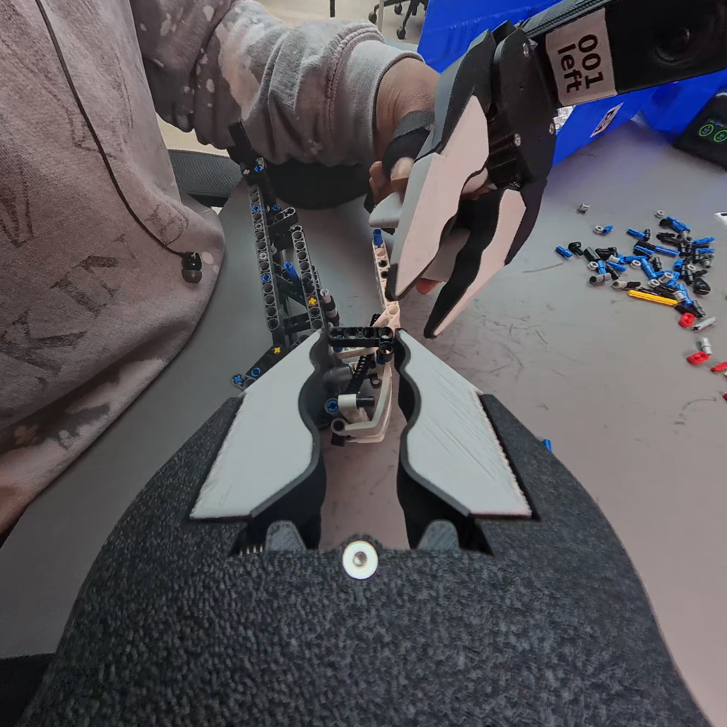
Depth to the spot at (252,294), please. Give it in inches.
about 9.8 inches
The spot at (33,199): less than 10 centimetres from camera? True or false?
false
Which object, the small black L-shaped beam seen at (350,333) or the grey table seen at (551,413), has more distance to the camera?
the grey table
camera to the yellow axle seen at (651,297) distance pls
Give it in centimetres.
about 26.9 centimetres
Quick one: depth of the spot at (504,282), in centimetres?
about 27.3 centimetres
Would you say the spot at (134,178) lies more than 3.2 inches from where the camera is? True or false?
true
